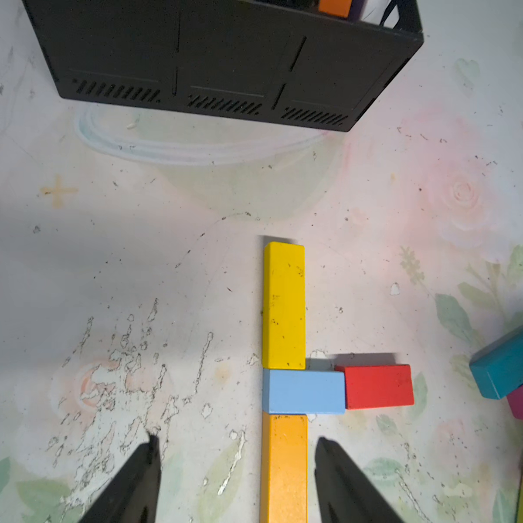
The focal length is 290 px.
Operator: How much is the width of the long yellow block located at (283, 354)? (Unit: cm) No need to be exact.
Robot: 3 centimeters.
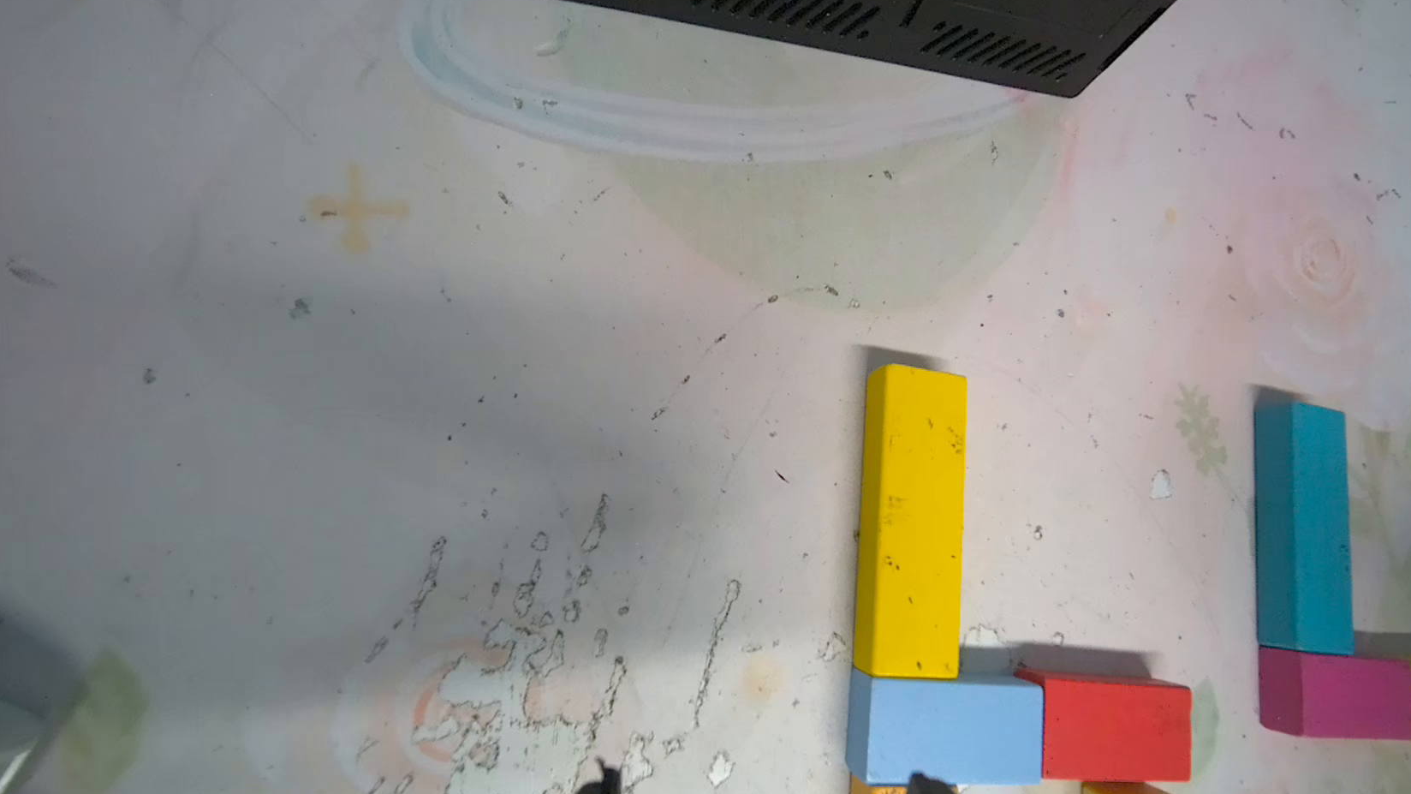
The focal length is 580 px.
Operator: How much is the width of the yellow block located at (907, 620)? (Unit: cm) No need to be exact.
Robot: 3 centimeters.
